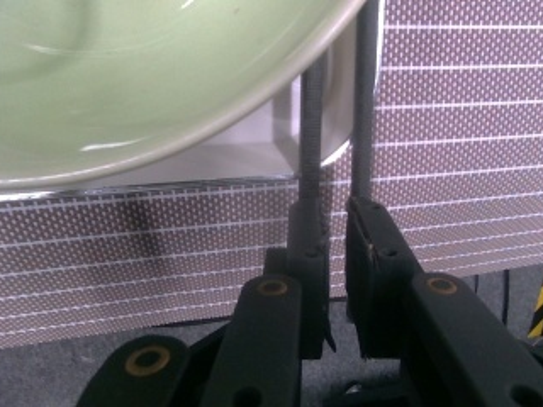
Determine whether the spot at pixel (190, 226) is positioned farther from the camera than the spot at pixel (22, 334). Write 1 for yes and 0 for no.
Answer: 0
When you look at this photo, can you tell me which of the two, the spot at pixel (221, 31) or the spot at pixel (7, 370), is positioned farther away from the camera that took it?
Answer: spot at pixel (7, 370)
Tell me how far it is between the spot at pixel (365, 104) and the spot at pixel (406, 138). Use cm. Number only.
Answer: 3.8
I need to know if the spot at pixel (365, 104) is closer than 17 cm to the camera. Write 1 for yes and 0 for no.
Answer: 1
Please report the distance between the lens and the spot at pixel (406, 138). Use cm. Number only.
Answer: 12.9
Please give distance of the spot at pixel (221, 31) from the spot at pixel (22, 334). Use cm. Number only.
Answer: 14.9
